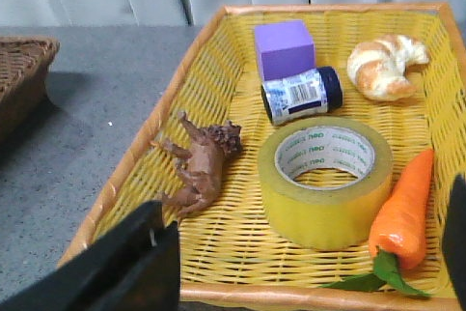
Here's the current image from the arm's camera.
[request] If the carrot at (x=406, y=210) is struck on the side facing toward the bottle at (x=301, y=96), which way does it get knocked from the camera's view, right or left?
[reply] Right
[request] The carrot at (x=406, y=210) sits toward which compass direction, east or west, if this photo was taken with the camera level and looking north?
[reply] East
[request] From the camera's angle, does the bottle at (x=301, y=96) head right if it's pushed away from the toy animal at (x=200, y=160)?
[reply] Yes
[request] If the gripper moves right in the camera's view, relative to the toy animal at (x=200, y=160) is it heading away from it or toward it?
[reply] Away from it
